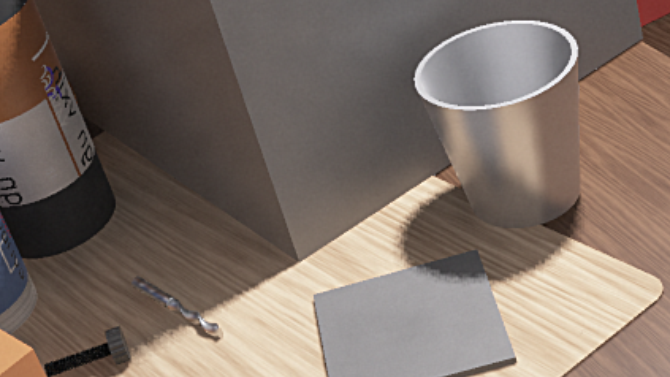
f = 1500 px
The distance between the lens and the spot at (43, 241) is 881 millimetres.
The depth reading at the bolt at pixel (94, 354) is 780 millimetres.
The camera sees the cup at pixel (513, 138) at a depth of 753 millimetres.
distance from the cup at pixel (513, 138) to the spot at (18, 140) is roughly 283 millimetres
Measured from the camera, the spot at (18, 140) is 842 millimetres away.
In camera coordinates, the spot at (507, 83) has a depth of 817 millimetres.
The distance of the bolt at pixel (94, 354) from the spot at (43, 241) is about 124 millimetres.
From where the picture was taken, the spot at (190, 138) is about 859 millimetres away.
